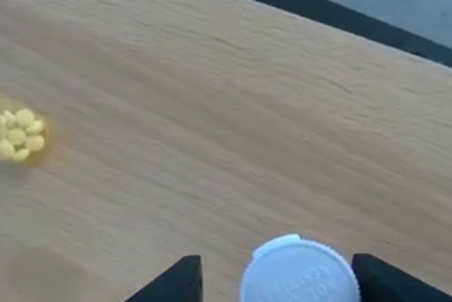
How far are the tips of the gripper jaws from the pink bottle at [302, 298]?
That's about 0.014 m.
